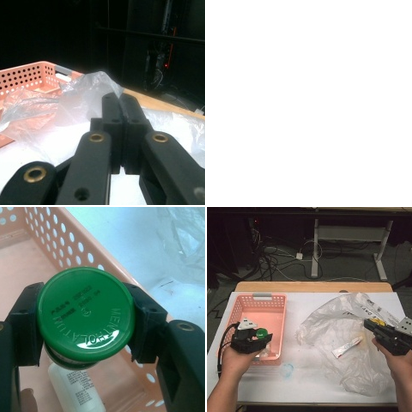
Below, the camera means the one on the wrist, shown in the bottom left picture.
Point x=136, y=248 lies at roughly 27.7 cm from the camera.
The green-capped Mentholatum jar seen at x=85, y=319 appears at a camera distance of 6.8 cm.
The camera is separated from point x=6, y=228 by 23.4 cm.
Seen from the camera, point x=114, y=285 lies at a depth of 7.8 cm.
Of the two, point x=145, y=282 and point x=185, y=325, the farther is point x=145, y=282.
